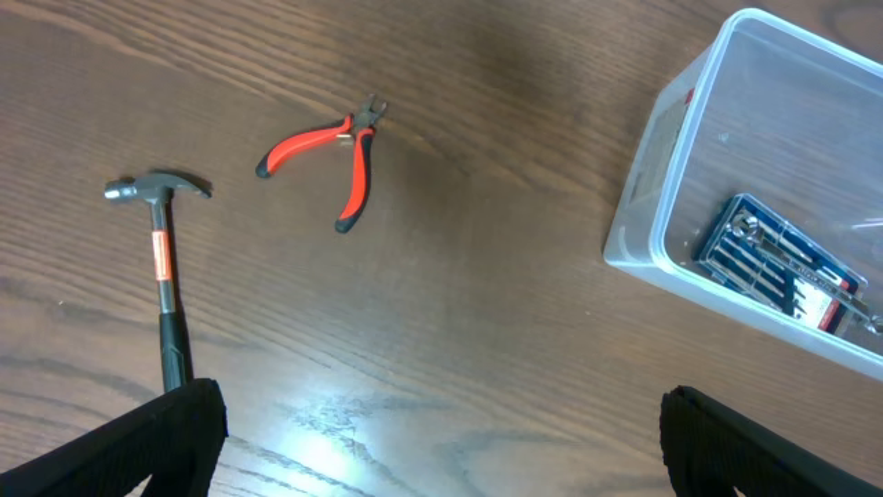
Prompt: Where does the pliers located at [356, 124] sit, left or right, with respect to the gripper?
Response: left

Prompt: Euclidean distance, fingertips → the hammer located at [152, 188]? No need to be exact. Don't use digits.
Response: three hundred twenty-one millimetres

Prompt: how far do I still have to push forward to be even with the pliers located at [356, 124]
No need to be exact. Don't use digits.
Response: two hundred eighty-seven millimetres

